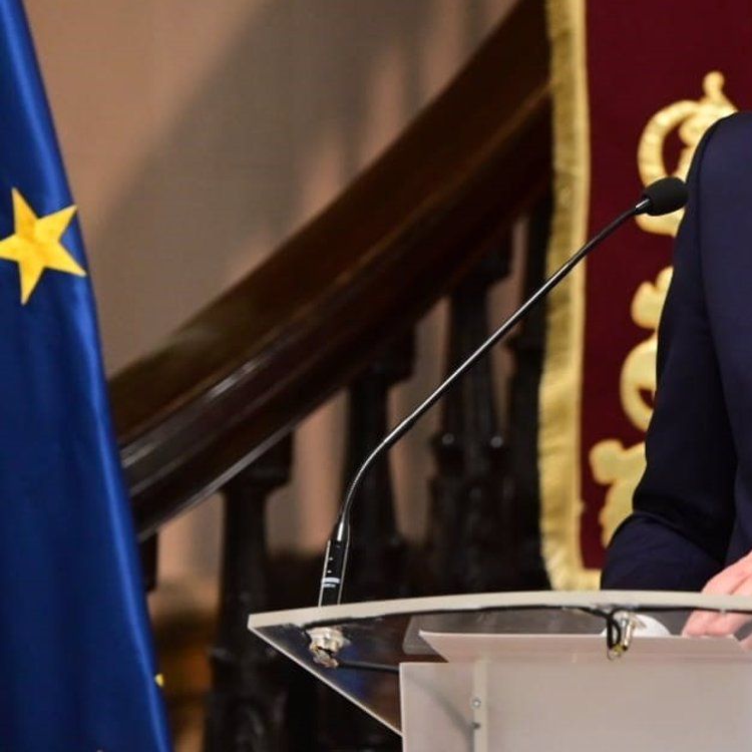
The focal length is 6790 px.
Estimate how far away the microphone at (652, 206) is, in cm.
491.2
